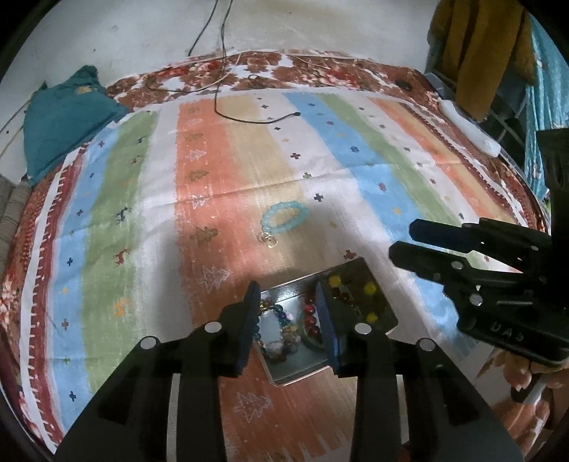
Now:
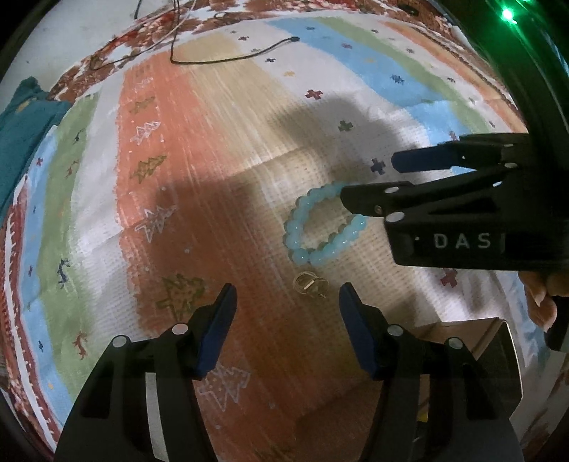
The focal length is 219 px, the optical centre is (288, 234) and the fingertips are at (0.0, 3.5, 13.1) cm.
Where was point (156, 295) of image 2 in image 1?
[190, 233]
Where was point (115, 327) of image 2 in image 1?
[157, 246]
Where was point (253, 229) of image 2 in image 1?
[247, 215]
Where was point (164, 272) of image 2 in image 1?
[198, 224]
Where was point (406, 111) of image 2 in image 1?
[348, 169]
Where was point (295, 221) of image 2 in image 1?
[268, 214]
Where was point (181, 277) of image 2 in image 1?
[206, 228]
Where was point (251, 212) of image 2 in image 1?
[248, 207]
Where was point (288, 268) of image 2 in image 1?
[260, 233]
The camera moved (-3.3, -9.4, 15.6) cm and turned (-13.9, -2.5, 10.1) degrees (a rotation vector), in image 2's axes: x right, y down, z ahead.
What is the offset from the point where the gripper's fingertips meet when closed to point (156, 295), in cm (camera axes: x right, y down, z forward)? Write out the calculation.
In image 1: (190, 233)
Lens distortion: too large to triangulate
Depth ~ 13.6 cm
Right of the camera ~ -9.7 cm
Down from the camera ~ 4.5 cm
Offset = (right, down, depth) - fingertips = (-9.7, 4.5, 13.6) - (0.0, 3.5, 13.1) = (-9.7, 1.0, 0.5) cm
Between the fingers? no
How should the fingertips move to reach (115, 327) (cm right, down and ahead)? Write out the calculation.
In image 1: (157, 246)
Lens distortion: too large to triangulate
Depth ~ 12.5 cm
Right of the camera ~ -14.2 cm
Down from the camera ~ 7.7 cm
Offset = (right, down, depth) - fingertips = (-14.2, 7.7, 12.5) - (0.0, 3.5, 13.1) = (-14.2, 4.2, -0.6) cm
Between the fingers? no
